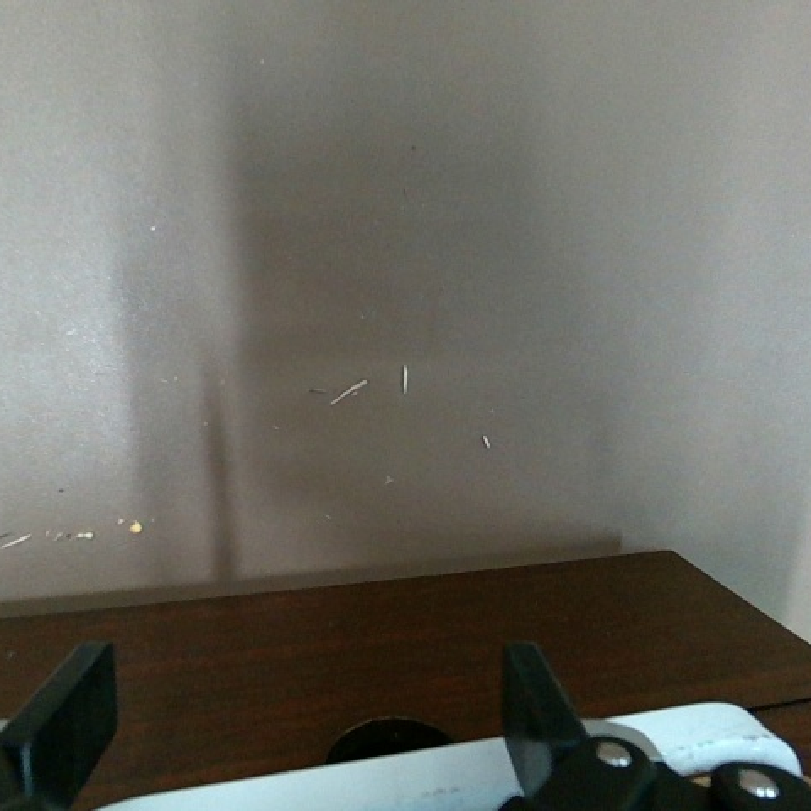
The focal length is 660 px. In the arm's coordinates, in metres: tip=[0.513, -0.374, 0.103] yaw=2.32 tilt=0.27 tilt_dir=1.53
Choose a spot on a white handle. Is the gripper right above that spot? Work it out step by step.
White handle: pixel (478, 767)
Where the gripper would land: (270, 491)
Error right in the image ≈ 0.036 m
Error up in the image ≈ -0.016 m
Image right, in the arm's axes = (cos(yaw), sin(yaw)) = (cos(2.32), sin(2.32)) = (-0.681, 0.732)
Image up, in the arm's axes = (-sin(yaw), cos(yaw)) = (-0.732, -0.681)
Move = error right · image right + error up · image up = 0.036 · (-0.681, 0.732) + (-0.016) · (-0.732, -0.681) = (-0.013, 0.037) m
Target = tip + move = (0.513, -0.374) + (-0.013, 0.037) = (0.500, -0.337) m
Length of the move = √((-0.013)² + 0.037²) = 0.039 m
Lined up (within 0.02 m)? 0.039 ≥ 0.02, so no
